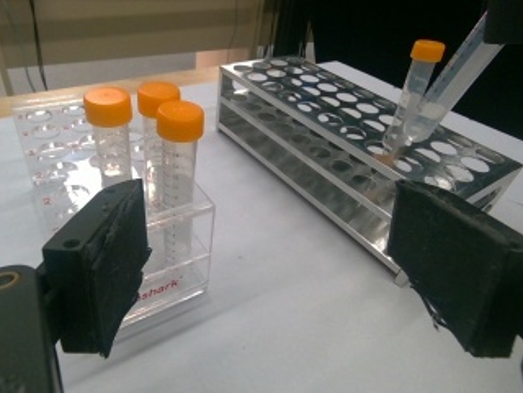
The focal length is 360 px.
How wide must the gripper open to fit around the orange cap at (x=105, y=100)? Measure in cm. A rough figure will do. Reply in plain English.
The true width of the orange cap at (x=105, y=100) is 2 centimeters.
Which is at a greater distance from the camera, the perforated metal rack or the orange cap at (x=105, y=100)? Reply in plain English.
Between the perforated metal rack and the orange cap at (x=105, y=100), the one lying at greater depth is the perforated metal rack.
